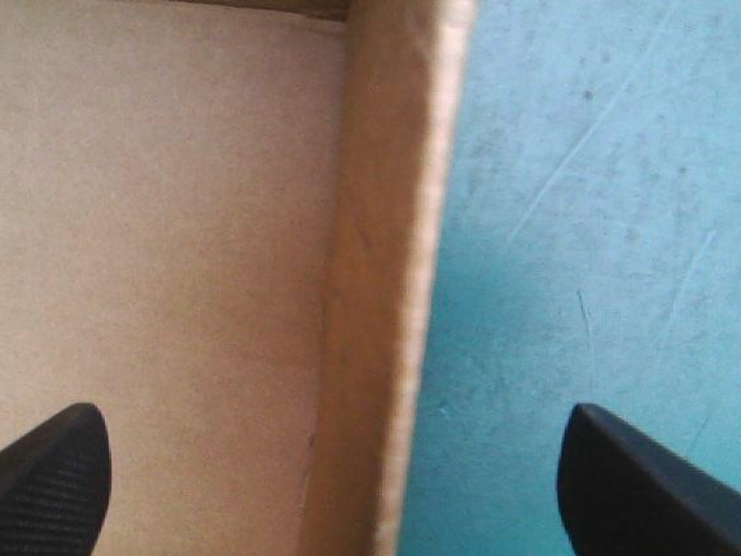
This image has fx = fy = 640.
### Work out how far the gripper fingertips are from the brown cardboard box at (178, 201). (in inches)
3.4 in

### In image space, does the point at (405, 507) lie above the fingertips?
no

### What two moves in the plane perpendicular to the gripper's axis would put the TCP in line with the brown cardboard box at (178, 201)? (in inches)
left 1.7 in and up 1.2 in

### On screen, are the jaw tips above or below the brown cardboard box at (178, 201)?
below

